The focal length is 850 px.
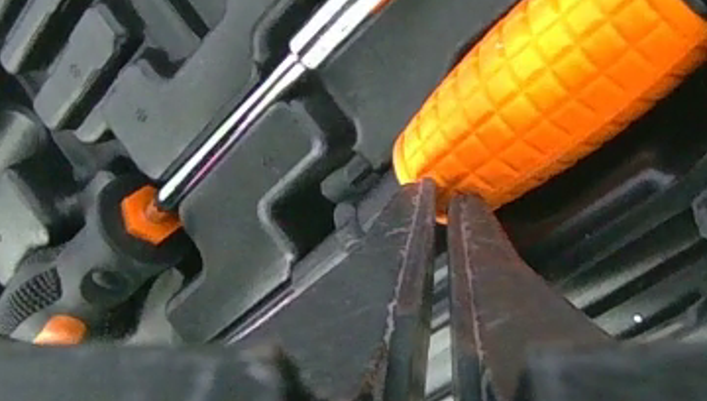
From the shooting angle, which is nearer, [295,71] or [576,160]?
[576,160]

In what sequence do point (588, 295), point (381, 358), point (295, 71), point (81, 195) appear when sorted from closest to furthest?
point (381, 358)
point (588, 295)
point (295, 71)
point (81, 195)

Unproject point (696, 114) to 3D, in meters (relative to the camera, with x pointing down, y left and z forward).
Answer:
(-0.013, -0.052, 0.124)

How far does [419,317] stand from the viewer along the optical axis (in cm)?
10.0

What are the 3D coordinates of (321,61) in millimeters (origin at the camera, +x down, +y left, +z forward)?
(-27, 6, 165)

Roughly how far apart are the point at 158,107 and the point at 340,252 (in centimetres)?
5.4

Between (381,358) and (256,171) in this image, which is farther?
(256,171)

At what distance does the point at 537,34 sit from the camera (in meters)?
0.122

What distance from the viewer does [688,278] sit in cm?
13.6

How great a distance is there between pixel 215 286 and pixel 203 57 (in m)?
0.057

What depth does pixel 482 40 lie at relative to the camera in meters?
0.135

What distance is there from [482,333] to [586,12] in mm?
55

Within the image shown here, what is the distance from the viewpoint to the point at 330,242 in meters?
0.183

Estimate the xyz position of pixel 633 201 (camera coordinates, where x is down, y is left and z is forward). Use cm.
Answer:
(0.0, -4.4, 13.0)

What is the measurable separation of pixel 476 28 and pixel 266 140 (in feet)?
0.180

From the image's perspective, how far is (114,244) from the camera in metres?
0.212

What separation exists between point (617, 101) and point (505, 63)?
18 millimetres

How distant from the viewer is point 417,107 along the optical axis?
159 mm

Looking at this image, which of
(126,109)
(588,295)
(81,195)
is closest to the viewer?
(588,295)

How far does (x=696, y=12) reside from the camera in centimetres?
11.0

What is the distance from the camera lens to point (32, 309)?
24.1cm

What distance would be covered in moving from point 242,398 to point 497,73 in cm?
9.9

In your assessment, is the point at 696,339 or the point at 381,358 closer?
the point at 381,358
